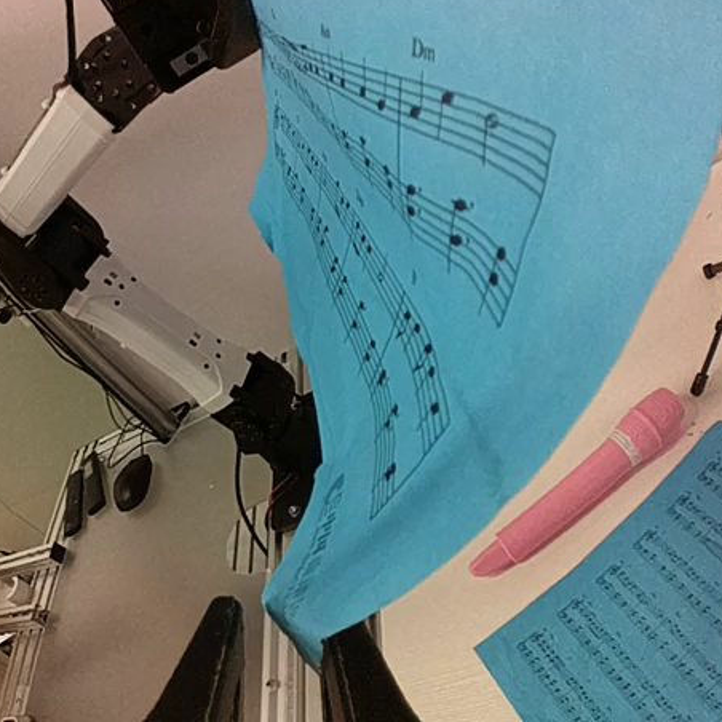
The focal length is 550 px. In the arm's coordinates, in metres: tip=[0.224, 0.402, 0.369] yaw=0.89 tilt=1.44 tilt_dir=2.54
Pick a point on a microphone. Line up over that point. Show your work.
Microphone: pixel (585, 484)
Where the gripper would land: below the picture
Offset right in the picture ≈ 0.092 m
Offset up in the picture ≈ 0.212 m
Picture right, in the arm's axes = (cos(yaw), sin(yaw)) = (cos(0.89), sin(0.89)) = (0.629, 0.777)
Picture up, in the arm's axes = (-sin(yaw), cos(yaw)) = (-0.777, 0.629)
Move = offset right * picture right + offset up * picture up = 0.092 * (0.629, 0.777) + 0.212 * (-0.777, 0.629) = (-0.107, 0.205) m
New position = tip + move = (0.224, 0.402) + (-0.107, 0.205) = (0.117, 0.607) m
Length of the move = sqrt((-0.107)^2 + 0.205^2) = 0.231 m
Lined up before moving (within 0.02 m)? 0.231 >= 0.02, so no
